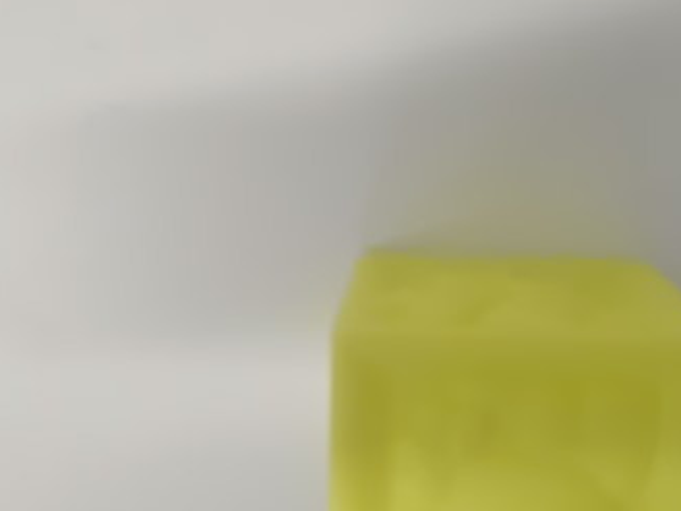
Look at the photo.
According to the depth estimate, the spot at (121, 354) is 7.9 inches from the camera.
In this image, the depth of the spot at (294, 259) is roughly 7.7 inches.
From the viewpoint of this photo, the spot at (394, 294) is 6.6 inches away.
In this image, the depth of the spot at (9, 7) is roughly 7.5 inches.
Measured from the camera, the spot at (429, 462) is 5.7 inches away.
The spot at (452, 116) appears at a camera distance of 7.4 inches.
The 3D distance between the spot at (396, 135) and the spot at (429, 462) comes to 2.6 inches.
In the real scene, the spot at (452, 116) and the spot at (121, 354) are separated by 3.0 inches, point to point.
